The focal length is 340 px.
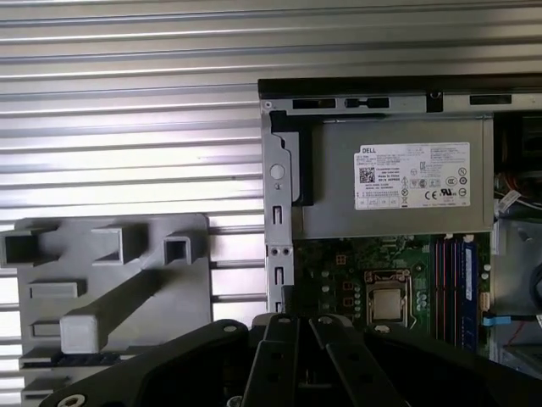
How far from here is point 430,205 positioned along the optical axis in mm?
223

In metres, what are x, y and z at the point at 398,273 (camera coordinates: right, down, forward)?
(0.140, 0.073, 0.367)

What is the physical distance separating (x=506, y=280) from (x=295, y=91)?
0.351 m

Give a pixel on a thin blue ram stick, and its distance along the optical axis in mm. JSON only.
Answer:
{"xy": [467, 284], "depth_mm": 351}

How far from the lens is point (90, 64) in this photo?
367 mm

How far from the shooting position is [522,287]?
386mm

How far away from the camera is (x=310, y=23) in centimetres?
36.1

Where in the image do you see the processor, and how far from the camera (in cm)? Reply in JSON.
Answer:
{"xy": [387, 303], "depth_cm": 36.7}

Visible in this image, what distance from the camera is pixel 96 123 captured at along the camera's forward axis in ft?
1.218

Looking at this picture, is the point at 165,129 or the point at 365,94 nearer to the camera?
the point at 365,94

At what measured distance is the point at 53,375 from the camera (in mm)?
379

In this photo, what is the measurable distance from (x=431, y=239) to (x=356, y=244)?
0.082 meters

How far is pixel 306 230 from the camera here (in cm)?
22.3

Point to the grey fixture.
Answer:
(111, 281)

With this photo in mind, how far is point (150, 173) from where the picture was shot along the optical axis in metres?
0.374

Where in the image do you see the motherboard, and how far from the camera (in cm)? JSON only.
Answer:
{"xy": [356, 281], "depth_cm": 36.8}

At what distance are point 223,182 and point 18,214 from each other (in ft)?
0.786

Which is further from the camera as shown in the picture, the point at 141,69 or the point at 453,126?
the point at 141,69

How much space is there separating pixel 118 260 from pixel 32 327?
140 mm

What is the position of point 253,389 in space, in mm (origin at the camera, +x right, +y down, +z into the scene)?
(-4, 42, 76)
